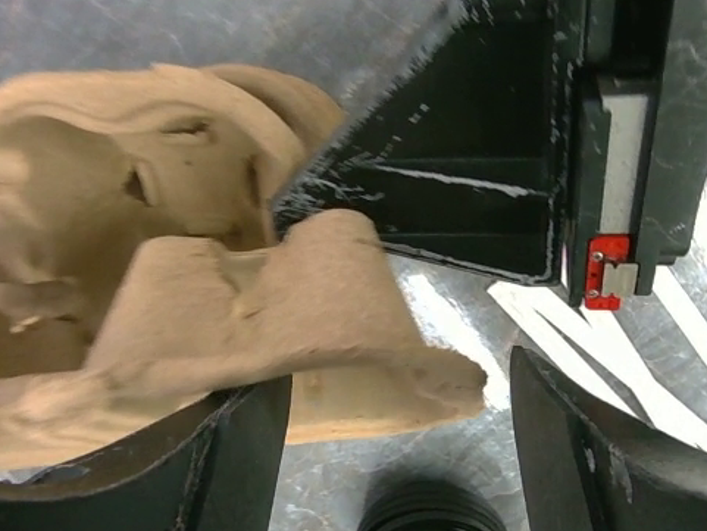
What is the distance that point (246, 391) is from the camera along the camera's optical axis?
0.375 ft

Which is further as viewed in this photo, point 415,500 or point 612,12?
point 415,500

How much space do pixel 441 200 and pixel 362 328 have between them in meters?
0.042

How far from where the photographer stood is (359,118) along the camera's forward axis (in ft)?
0.442

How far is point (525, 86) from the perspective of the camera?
114 mm

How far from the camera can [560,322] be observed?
0.293 m

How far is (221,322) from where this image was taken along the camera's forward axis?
132 millimetres

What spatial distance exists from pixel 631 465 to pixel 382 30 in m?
0.252

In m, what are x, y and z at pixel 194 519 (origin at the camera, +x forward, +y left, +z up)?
(0.083, 0.023, -0.037)

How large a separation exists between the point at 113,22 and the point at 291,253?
0.225 m

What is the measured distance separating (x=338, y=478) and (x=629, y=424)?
0.271m

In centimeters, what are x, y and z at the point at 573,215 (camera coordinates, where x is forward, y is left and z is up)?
(11.6, -4.6, 1.0)

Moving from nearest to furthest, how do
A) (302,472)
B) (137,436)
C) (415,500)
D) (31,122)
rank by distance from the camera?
(137,436) < (31,122) < (415,500) < (302,472)

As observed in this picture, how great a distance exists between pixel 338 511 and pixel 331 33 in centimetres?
26.7

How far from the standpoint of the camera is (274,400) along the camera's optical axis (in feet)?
0.431

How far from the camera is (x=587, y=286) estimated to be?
12.1 cm

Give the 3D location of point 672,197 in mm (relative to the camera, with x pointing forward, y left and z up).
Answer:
(102, -59, 13)

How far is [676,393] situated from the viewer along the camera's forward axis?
29.3 cm

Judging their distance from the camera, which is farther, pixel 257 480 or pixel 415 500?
pixel 415 500

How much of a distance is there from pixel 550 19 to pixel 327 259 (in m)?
0.068

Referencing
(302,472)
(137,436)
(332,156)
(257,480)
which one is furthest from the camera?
(302,472)

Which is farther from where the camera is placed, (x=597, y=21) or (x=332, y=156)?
(x=332, y=156)

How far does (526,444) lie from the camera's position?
12.5 centimetres
